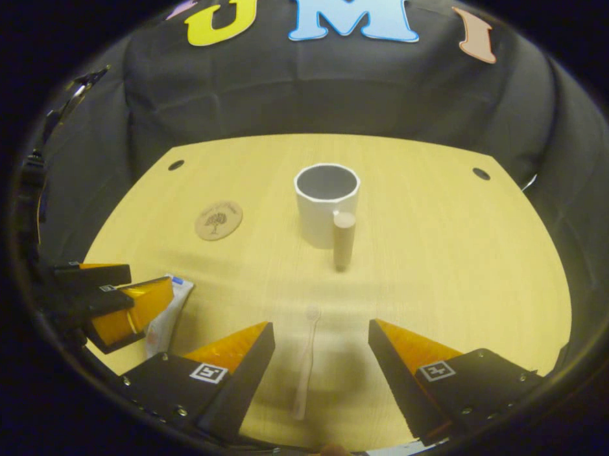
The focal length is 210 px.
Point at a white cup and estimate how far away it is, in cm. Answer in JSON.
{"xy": [327, 182], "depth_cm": 29.1}
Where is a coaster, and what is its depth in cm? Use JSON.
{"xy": [221, 217], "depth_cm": 33.7}
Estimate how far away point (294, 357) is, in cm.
19.4
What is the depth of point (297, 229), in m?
0.33
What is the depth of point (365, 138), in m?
0.56
